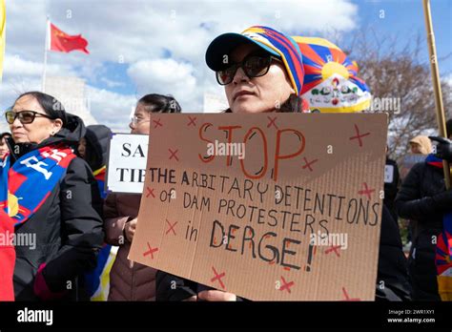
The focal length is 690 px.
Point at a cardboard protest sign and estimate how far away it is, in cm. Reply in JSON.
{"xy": [266, 203], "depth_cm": 150.6}
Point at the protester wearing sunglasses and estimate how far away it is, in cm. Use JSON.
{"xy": [247, 92], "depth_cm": 162.9}
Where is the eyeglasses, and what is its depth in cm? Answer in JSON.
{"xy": [248, 68], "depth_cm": 163.8}
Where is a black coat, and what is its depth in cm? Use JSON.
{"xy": [383, 283], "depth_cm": 148.2}
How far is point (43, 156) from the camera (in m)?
2.307
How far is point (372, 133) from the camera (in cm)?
139.9
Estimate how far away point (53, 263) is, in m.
2.179
